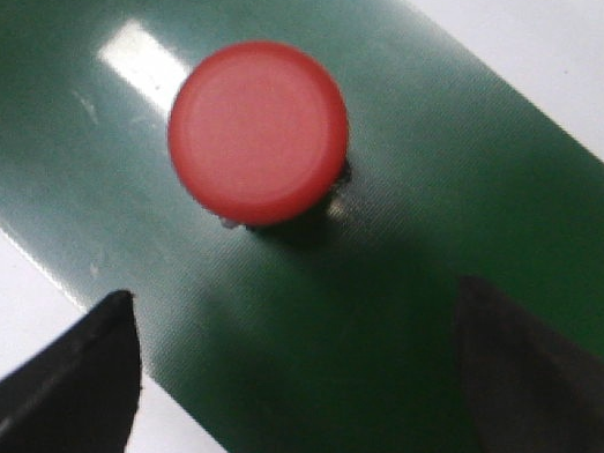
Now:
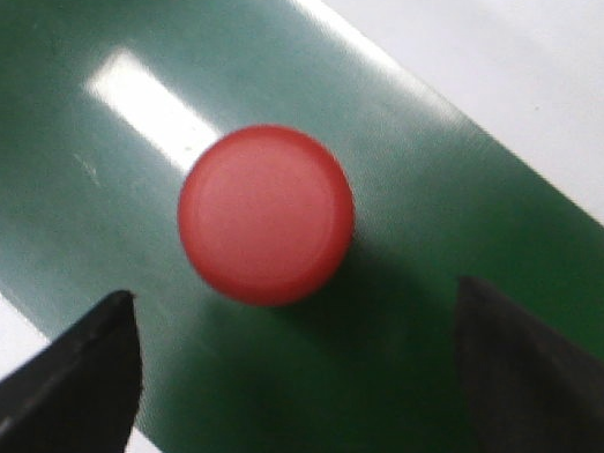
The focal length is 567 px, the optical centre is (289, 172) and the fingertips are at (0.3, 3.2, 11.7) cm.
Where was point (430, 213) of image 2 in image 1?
[431, 153]
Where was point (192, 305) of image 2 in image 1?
[189, 241]
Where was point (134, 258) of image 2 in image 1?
[132, 194]
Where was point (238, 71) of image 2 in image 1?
[239, 6]
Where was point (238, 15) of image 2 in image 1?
out of view
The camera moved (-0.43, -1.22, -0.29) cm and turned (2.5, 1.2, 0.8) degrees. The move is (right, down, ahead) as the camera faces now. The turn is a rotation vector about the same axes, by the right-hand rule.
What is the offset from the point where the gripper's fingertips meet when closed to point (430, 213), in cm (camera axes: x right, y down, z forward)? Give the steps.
In image 1: (431, 153)
Lens distortion: small
Corrected for the turn = (431, 153) rotated by (-2.5, -1.2, -0.8) degrees = (418, 176)
Disparity in y = 176 - 213 = -37 px
Pixels from centre = 176 - 172 = 4 px
Depth = (focal length * move down - pixels from centre * move ahead) / disparity = (567 * (-1.22) - 4 * (-0.29)) / (-37) = (-691.74 - (-1.16)) / (-37) = -690.58 / (-37) = 18.7 cm
Right of the camera = (x - centre x) * depth / focal length = (430 - 289) * 18.7 / 567 = 4.7 cm
Down from the camera = (y - centre y) * depth / focal length = (213 - 172) * 18.7 / 567 = 1.4 cm
Offset = (right, down, depth) - fingertips = (4.7, 1.4, 18.7) - (0.3, 3.2, 11.7) = (4.4, -1.8, 7.0) cm
Between the fingers? no
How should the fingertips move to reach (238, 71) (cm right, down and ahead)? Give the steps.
In image 1: (239, 6)
Lens distortion: small
Corrected for the turn = (239, 6) rotated by (-2.5, -1.2, -0.8) degrees = (226, 33)
Disparity in y = 33 - 71 = -38 px
Pixels from centre = 33 - 172 = -139 px
Depth = (focal length * move down - pixels from centre * move ahead) / disparity = (567 * (-1.22) - (-139) * (-0.29)) / (-38) = (-691.74 - 40.31) / (-38) = -732.05 / (-38) = 19.3 cm
Right of the camera = (x - centre x) * depth / focal length = (238 - 289) * 19.3 / 567 = -1.7 cm
Down from the camera = (y - centre y) * depth / focal length = (71 - 172) * 19.3 / 567 = -3.4 cm
Offset = (right, down, depth) - fingertips = (-1.7, -3.4, 19.3) - (0.3, 3.2, 11.7) = (-2.0, -6.6, 7.6) cm
Between the fingers? no
